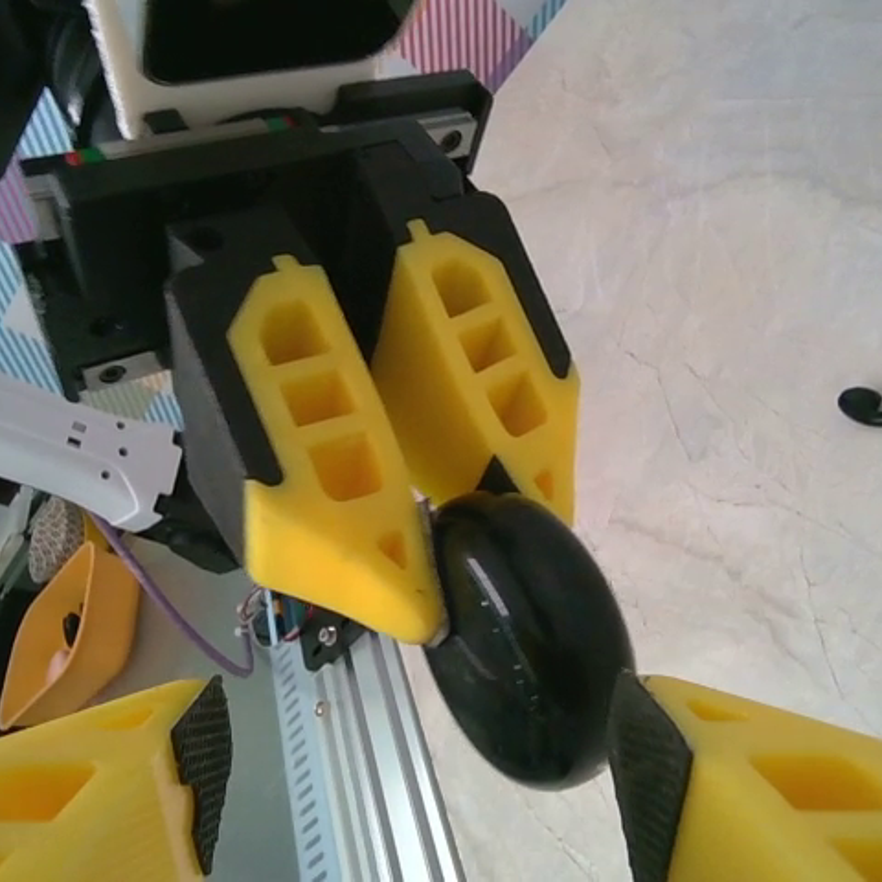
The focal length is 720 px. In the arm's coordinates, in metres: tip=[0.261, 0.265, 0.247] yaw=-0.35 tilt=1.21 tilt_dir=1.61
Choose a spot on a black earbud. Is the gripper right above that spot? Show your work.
Black earbud: at (859, 403)
Spot straight below the gripper: (520, 738)
Offset right in the image ~ 0.028 m
Offset up in the image ~ 0.152 m
Image right, in the arm's axes = (cos(yaw), sin(yaw)) = (cos(-0.35), sin(-0.35)) = (0.939, -0.343)
Image up, in the arm's axes = (-sin(yaw), cos(yaw)) = (0.343, 0.939)
Move = offset right * image right + offset up * image up = 0.028 * (0.939, -0.343) + 0.152 * (0.343, 0.939) = (0.078, 0.133) m
New position = tip + move = (0.261, 0.265) + (0.078, 0.133) = (0.339, 0.398) m
Length of the move = sqrt(0.078**2 + 0.133**2) = 0.154 m
Lined up (within 0.02 m)? 0.154 >= 0.02, so no
